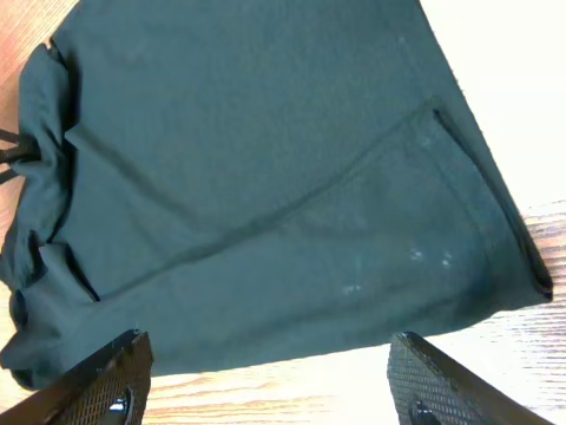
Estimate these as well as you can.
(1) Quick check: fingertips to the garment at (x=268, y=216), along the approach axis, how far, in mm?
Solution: 179 mm.
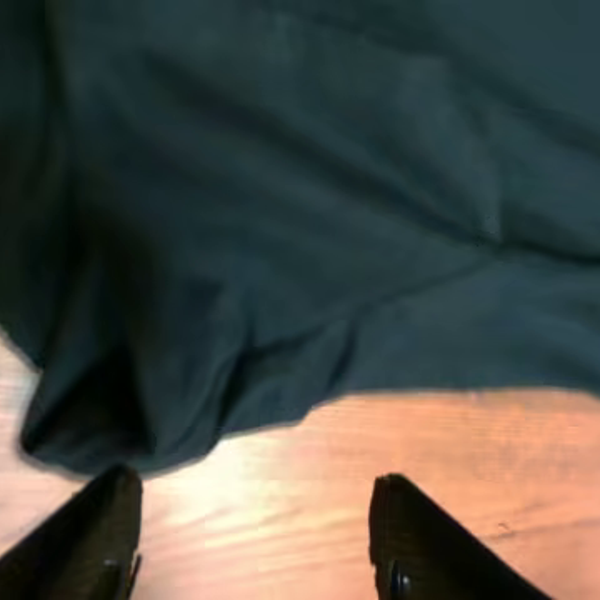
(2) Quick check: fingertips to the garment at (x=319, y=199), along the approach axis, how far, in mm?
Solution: 154 mm.
